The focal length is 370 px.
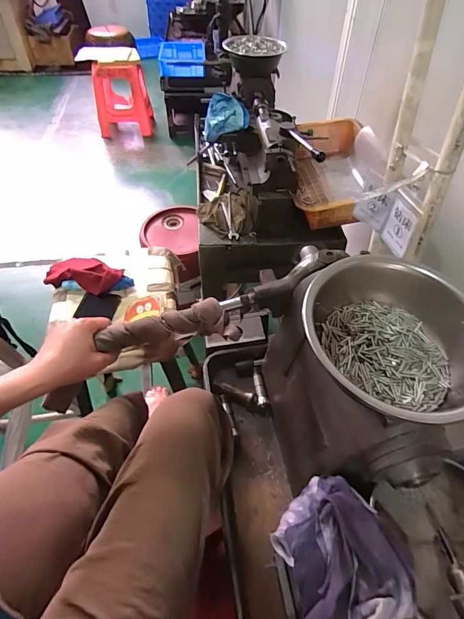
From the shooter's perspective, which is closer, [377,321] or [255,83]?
[377,321]

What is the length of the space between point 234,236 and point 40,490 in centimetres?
61.1

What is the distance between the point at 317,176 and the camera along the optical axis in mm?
1056

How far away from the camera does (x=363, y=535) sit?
333 mm

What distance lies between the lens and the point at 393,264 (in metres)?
0.41

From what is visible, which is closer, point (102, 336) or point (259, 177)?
point (102, 336)

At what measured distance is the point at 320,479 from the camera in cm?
41.0

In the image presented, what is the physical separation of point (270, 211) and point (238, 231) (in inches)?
4.75

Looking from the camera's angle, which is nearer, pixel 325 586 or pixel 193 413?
pixel 325 586

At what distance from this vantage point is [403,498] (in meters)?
0.42

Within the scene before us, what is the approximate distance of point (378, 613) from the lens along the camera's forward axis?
30.4 cm

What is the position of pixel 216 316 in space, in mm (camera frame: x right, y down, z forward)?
(-18, 2, 489)

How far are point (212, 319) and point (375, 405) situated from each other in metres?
0.24

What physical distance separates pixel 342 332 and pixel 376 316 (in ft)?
0.16

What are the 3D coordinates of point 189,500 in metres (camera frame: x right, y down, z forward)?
(-0.044, 0.205, 0.448)

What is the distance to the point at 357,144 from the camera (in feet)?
3.51

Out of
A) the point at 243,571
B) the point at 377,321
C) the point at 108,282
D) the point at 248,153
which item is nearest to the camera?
the point at 377,321

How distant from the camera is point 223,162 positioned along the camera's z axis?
1.17m

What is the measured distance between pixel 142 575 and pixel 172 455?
0.365 feet

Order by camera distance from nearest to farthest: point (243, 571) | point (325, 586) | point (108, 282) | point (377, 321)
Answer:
point (325, 586) < point (377, 321) < point (243, 571) < point (108, 282)

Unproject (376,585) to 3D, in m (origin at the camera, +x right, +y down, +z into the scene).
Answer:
(0.118, 0.215, 0.323)

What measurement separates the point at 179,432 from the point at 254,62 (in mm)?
943

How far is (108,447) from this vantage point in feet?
2.06
